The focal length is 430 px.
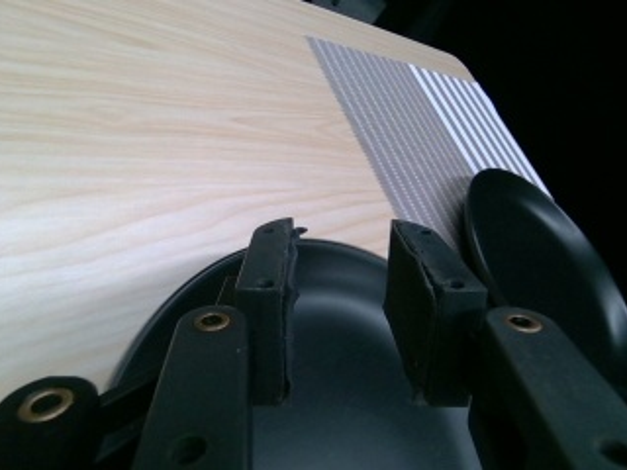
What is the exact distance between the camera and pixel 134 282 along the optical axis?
0.19 m

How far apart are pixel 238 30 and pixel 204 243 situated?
0.20 meters

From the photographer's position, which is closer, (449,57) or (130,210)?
(130,210)

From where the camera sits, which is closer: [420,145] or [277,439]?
[277,439]

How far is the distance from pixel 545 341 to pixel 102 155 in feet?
0.69

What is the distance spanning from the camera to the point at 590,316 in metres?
0.39

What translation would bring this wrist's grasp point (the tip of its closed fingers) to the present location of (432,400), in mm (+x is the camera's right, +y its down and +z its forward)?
(14, 23, -34)

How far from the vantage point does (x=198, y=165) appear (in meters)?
0.24

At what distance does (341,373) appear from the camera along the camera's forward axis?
19.6 centimetres

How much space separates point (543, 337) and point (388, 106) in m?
0.37

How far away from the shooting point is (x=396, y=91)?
43.2 cm

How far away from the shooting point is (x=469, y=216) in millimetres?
343

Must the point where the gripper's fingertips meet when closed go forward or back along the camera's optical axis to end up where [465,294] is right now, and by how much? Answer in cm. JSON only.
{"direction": "back", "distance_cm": 4.0}

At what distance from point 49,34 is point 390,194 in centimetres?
24.2

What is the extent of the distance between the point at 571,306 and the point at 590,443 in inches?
15.45

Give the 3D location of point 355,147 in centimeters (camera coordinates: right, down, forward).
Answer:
(3.3, -6.9, 33.9)

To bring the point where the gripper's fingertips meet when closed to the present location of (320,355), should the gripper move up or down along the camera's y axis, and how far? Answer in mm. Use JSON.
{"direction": "down", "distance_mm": 48}

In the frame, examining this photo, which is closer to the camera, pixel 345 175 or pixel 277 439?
pixel 277 439

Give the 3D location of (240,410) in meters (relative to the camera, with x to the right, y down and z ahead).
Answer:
(-0.009, 0.022, 0.052)

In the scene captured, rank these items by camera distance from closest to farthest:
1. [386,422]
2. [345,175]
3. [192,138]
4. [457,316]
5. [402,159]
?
[457,316] → [386,422] → [192,138] → [345,175] → [402,159]

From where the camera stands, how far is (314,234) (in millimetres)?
265

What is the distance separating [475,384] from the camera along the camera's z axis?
74 mm

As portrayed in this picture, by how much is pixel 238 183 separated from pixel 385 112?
198mm

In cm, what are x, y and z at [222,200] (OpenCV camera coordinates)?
(-5.1, -1.9, 23.8)

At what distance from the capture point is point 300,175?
11.26 inches

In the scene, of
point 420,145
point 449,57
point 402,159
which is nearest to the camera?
point 402,159

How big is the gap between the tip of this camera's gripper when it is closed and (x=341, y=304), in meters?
0.10
